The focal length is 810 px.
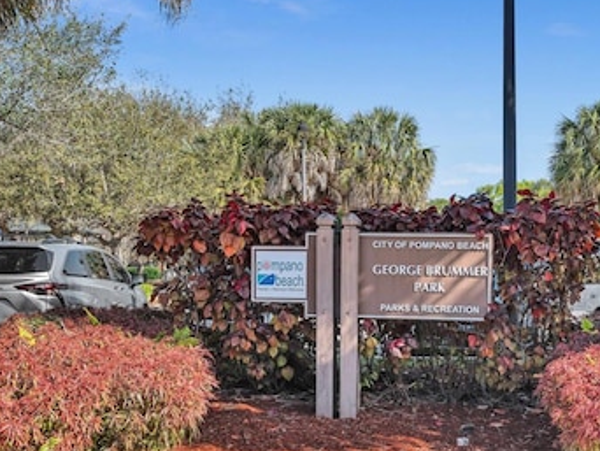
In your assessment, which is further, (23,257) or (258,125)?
(258,125)

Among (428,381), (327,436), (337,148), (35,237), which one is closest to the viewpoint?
(327,436)

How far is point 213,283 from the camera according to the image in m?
6.89

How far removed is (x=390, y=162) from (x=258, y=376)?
31.6 meters

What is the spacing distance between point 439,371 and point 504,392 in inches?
22.8

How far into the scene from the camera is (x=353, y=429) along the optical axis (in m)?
5.82

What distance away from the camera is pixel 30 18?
28.3ft

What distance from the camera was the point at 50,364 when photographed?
4.87 meters

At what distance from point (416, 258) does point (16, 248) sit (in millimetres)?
7015

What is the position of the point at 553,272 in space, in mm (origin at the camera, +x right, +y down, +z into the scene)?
(2120, 394, 6647)

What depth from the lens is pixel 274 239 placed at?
265 inches

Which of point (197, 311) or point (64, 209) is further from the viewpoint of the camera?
point (64, 209)

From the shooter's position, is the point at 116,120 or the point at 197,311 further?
the point at 116,120

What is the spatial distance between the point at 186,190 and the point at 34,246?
54.9 ft

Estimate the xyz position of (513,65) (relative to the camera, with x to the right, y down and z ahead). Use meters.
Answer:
(1.95, -1.45, 7.41)

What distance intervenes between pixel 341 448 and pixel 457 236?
192cm

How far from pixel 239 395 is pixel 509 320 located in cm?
239

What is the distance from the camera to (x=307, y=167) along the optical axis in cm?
3594

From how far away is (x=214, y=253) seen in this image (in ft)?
22.5

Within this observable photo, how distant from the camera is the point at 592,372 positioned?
4.80 m

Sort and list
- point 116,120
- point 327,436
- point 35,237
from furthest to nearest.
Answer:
1. point 35,237
2. point 116,120
3. point 327,436

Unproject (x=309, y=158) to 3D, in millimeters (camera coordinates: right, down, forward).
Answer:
(456, -2894, 36023)

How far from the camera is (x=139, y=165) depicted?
2720 cm
